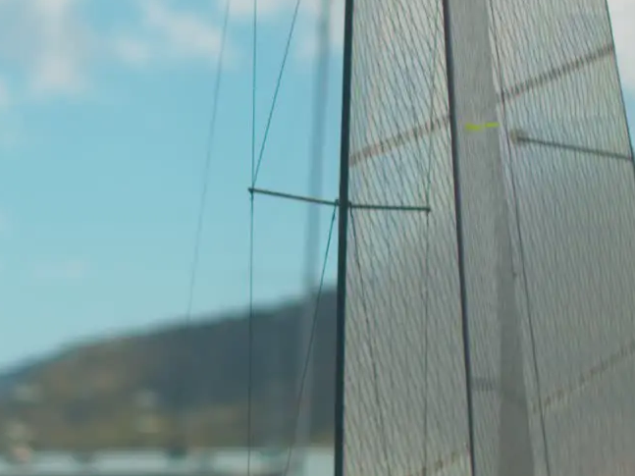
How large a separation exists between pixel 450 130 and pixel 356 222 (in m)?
0.83

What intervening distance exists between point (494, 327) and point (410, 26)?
6.66 ft

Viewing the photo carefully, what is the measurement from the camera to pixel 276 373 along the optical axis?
66.5 meters

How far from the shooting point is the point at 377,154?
34.5ft

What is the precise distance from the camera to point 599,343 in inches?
472

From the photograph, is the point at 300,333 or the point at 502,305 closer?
the point at 502,305

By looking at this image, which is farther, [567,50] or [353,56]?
[567,50]

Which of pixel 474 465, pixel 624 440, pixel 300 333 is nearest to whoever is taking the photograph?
pixel 474 465

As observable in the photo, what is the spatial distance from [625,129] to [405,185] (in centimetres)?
285

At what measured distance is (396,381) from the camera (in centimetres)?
1060

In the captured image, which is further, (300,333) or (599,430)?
(300,333)

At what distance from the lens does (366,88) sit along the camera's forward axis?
10430mm

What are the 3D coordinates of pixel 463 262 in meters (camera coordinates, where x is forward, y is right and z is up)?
(10.16, 0.90, -0.15)

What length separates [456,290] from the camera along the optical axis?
10.7 m

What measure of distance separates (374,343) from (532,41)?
2.70 metres

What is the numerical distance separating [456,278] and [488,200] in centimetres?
54

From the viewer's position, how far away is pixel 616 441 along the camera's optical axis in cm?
1205

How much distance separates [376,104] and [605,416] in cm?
308

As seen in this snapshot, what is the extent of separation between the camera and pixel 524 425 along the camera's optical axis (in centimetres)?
1056

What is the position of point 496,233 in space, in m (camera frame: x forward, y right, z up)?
(10.70, 1.16, 0.03)

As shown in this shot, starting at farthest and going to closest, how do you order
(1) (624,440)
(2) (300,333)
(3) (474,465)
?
(2) (300,333)
(1) (624,440)
(3) (474,465)

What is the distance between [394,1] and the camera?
10.6m

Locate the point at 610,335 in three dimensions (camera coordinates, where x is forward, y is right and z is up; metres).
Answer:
(12.12, 2.15, -0.71)
